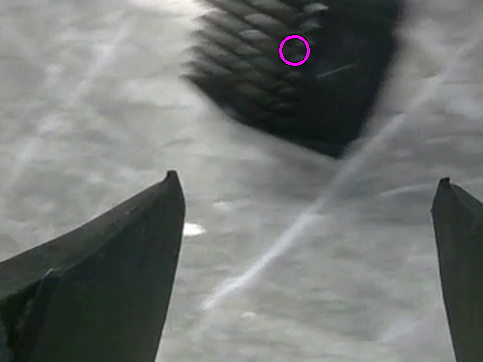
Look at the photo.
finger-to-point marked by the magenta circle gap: 0.039 m
